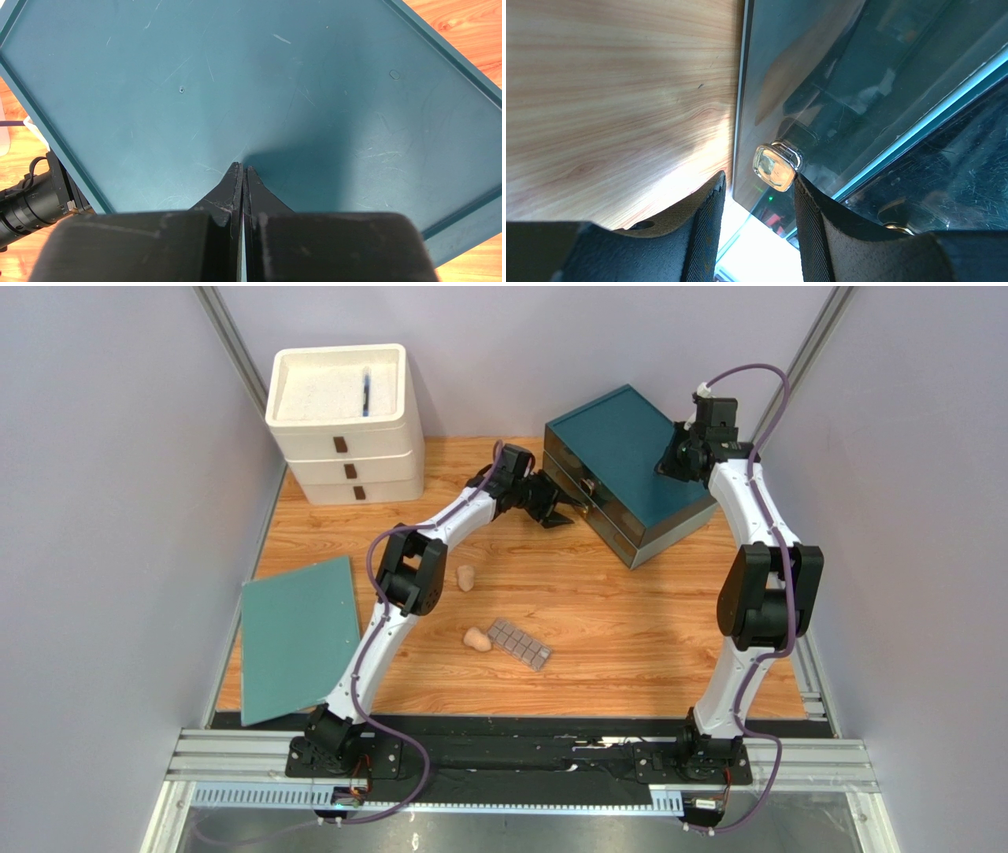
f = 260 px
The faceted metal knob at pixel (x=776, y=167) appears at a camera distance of 5.7 inches.
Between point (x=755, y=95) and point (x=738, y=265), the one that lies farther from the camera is point (x=738, y=265).
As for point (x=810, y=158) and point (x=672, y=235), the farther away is point (x=810, y=158).
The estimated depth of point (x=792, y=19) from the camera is 3.7 inches.
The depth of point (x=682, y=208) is 3.5 inches.
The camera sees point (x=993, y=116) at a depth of 3.2 inches.
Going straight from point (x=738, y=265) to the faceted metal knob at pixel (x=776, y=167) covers 32.3 inches.
